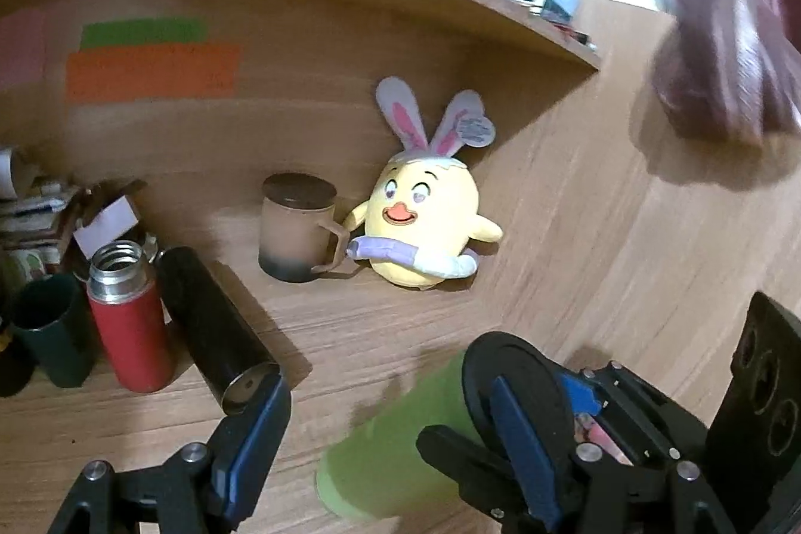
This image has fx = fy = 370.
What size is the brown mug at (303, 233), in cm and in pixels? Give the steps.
Actual size ~ 13.7 cm
Edge pixels: (301, 282), (307, 174)
Apparent size = sqrt((307 - 301)**2 + (282 - 174)**2) = 108 px
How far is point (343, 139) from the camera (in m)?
0.464
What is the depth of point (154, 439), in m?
0.237
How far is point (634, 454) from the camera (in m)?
0.136
